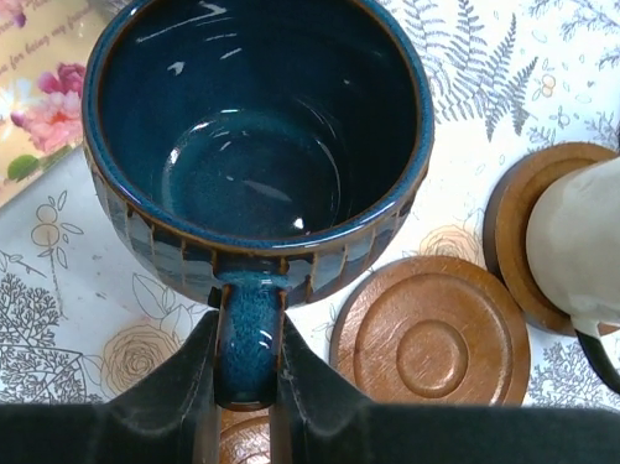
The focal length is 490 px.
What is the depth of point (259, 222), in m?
0.153
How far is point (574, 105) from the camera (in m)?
0.283
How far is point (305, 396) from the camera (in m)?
0.083
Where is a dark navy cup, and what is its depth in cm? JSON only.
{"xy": [258, 107], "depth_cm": 15.3}
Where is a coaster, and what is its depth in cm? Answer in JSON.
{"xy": [431, 332], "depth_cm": 25.3}
